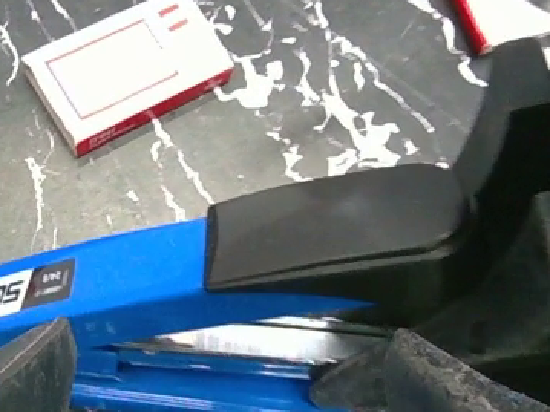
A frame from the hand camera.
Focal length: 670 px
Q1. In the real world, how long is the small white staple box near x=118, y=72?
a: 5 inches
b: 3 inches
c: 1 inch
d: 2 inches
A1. b

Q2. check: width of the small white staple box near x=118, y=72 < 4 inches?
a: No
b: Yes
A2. b

